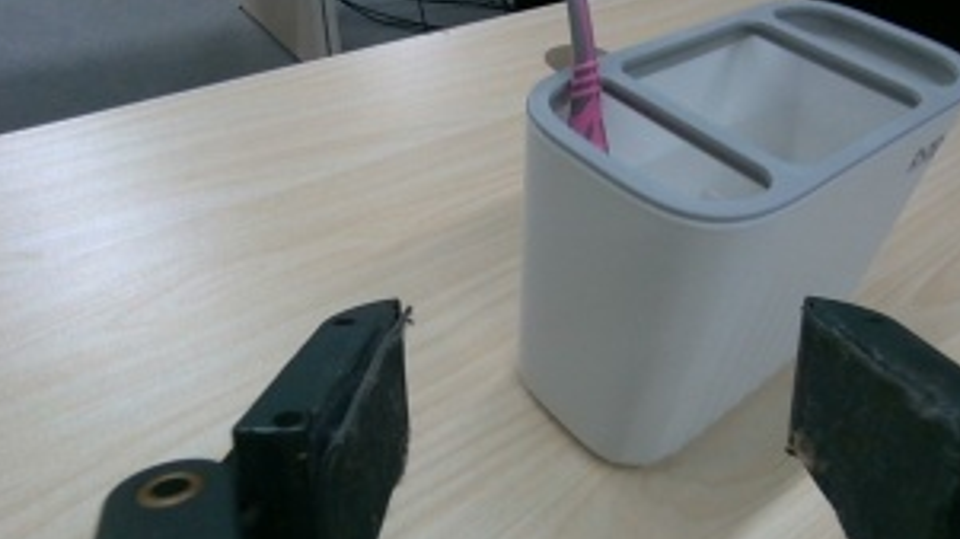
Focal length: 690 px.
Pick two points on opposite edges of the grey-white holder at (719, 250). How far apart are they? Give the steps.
Actual size ≈ 17.6 cm
Edges: (558, 420), (806, 0)
Size in the image = sqrt((806 - 558)^2 + (420 - 0)^2) = 488 px
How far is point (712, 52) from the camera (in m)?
0.236
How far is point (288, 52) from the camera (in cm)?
179.6
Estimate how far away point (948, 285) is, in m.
0.329
